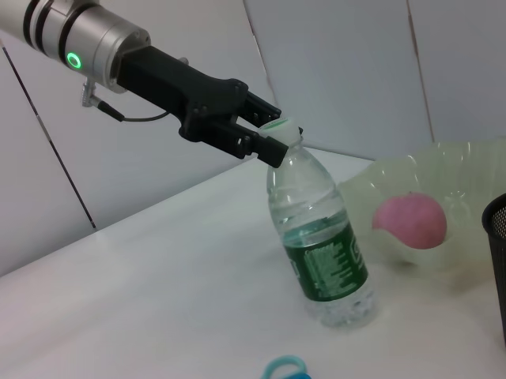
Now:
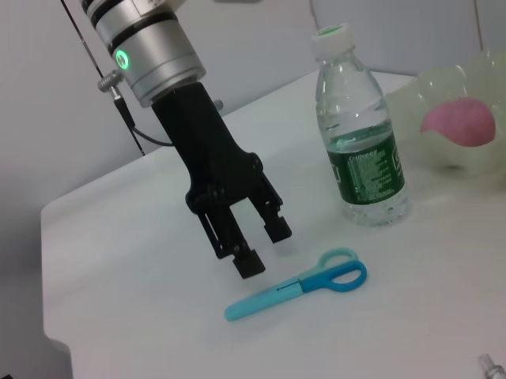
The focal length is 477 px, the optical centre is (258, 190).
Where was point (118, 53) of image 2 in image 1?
moved
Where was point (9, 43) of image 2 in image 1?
out of view
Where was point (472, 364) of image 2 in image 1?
out of view
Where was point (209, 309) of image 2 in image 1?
out of view
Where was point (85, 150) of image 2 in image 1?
[32, 226]
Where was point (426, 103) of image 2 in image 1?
[379, 191]
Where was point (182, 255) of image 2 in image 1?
[119, 355]
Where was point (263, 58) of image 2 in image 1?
hidden
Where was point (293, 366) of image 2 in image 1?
out of view
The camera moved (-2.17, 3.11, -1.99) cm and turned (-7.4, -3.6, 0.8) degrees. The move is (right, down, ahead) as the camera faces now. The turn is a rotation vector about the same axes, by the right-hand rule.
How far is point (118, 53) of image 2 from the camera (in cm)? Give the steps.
In image 1: it moved, so can't triangulate
Depth by eye ≈ 34.7 cm
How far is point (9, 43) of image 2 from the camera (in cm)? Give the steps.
In image 1: out of view, so can't triangulate
Depth by eye ≈ 75.9 cm
